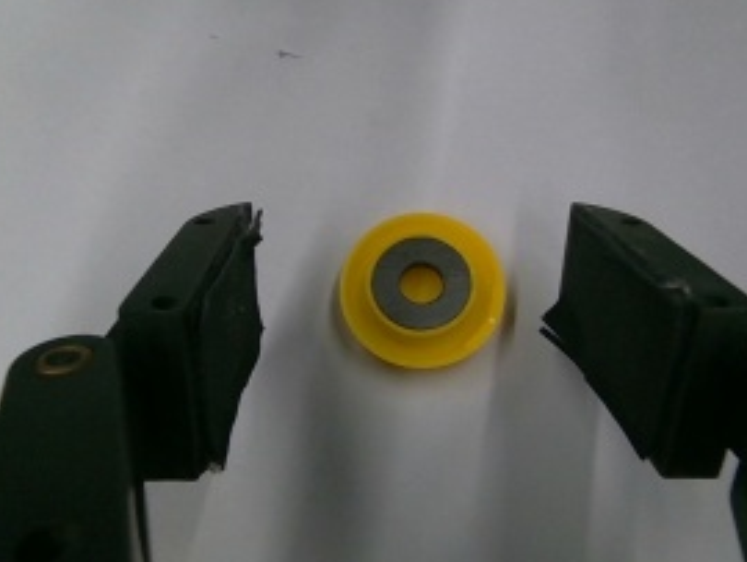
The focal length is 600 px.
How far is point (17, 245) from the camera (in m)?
0.12
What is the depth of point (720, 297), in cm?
7.0
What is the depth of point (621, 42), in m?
0.14
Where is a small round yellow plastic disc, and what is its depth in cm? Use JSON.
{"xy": [416, 350], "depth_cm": 10.4}
